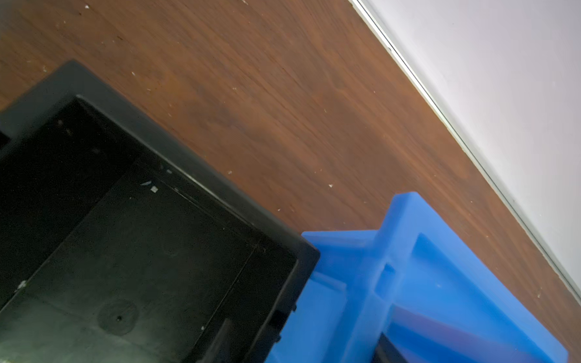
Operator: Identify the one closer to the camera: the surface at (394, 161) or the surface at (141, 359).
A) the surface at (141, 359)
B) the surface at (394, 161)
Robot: A
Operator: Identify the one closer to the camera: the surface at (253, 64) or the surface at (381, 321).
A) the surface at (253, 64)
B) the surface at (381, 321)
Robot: B
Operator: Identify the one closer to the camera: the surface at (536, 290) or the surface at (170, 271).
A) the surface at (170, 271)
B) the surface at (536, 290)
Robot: A
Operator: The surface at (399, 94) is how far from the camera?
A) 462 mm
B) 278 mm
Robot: B
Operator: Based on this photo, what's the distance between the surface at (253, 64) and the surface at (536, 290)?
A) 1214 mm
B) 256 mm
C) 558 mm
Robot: C
